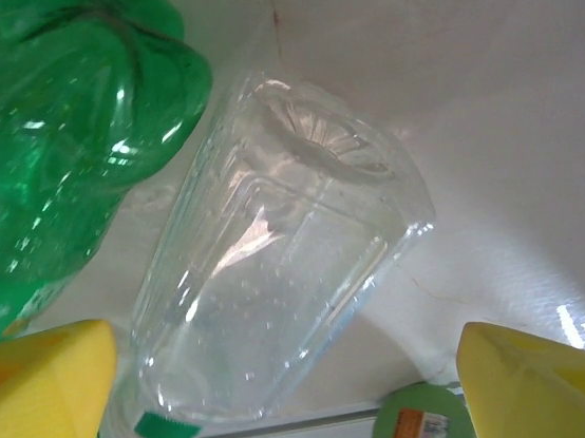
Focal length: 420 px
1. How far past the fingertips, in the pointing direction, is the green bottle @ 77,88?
~21 mm
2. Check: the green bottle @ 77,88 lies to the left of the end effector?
yes
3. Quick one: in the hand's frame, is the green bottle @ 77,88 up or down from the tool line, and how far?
53 mm up
